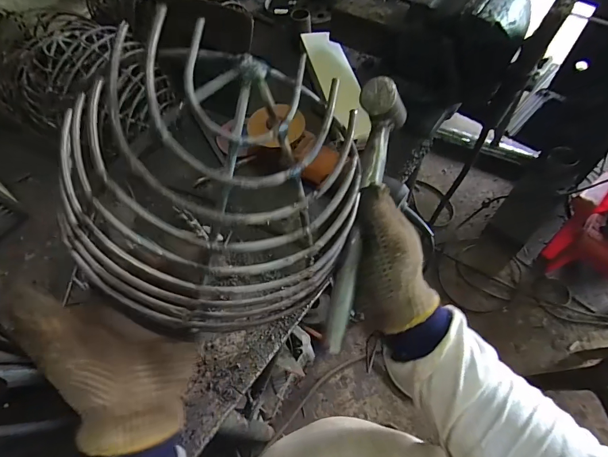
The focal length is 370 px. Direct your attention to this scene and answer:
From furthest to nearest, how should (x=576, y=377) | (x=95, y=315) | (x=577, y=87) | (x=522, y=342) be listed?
(x=522, y=342) → (x=577, y=87) → (x=576, y=377) → (x=95, y=315)

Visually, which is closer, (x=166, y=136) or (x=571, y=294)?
(x=166, y=136)

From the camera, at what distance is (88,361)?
250 mm

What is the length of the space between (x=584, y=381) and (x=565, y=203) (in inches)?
33.61

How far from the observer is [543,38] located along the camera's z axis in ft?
1.64

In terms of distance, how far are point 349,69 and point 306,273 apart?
55.9cm

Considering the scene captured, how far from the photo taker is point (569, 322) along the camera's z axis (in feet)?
4.40

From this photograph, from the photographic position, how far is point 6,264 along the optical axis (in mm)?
646

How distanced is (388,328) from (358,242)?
8.4cm

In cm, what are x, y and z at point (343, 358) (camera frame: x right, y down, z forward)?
(14.3, 46.4, 130.3)

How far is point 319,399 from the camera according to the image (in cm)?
128.2

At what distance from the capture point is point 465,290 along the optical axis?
144.2 cm

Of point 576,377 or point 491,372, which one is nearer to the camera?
point 491,372

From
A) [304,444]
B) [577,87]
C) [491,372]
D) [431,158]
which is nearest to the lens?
[491,372]

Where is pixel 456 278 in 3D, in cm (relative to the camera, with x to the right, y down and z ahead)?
(60.9, 20.1, 146.3)

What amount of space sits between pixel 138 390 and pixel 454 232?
140.0cm

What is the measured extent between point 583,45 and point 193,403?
4.214 feet

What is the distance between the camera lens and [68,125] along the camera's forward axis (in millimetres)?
244

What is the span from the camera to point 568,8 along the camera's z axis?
0.44 metres

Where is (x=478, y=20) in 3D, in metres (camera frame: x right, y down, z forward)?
(0.243, -0.289, 0.508)

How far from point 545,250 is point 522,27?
116.4 centimetres

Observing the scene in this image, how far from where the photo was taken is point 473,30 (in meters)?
0.53

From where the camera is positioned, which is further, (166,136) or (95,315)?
(95,315)
